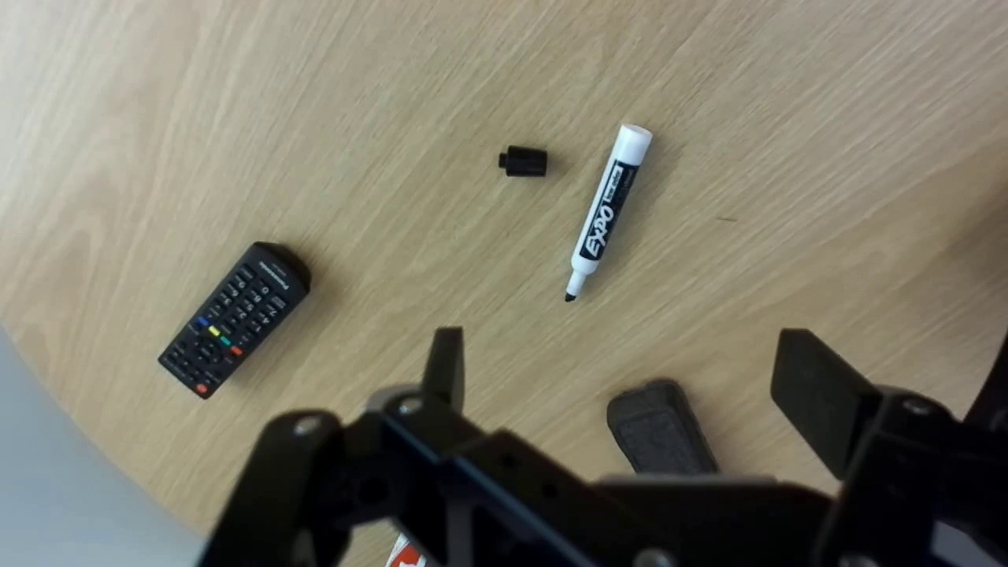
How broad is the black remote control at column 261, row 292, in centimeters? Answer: Just about 5.0 cm.
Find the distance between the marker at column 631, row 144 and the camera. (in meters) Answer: That's 0.324 m.
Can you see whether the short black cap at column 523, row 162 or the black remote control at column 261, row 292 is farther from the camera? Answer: The black remote control is the farther one.
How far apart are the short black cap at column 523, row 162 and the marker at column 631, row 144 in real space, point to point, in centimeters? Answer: Just about 6.4 cm.
